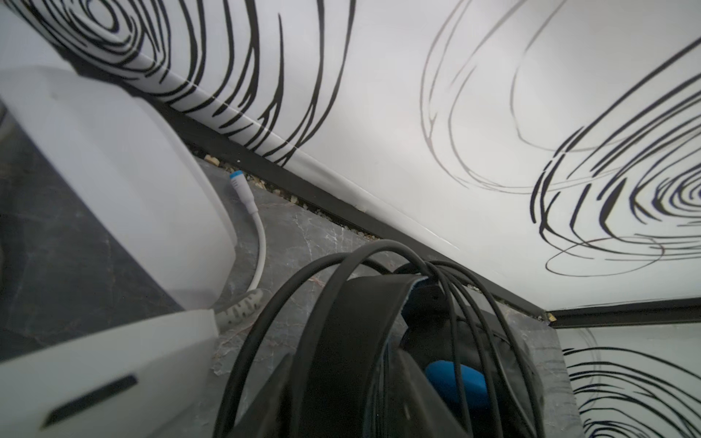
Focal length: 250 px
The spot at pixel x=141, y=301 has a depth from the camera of 66 mm.
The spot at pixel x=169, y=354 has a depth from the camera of 67 mm.
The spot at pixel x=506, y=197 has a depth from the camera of 254 mm.
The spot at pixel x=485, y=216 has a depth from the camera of 281 mm.
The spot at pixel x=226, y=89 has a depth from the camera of 189 mm.
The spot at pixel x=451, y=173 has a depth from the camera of 235 mm.
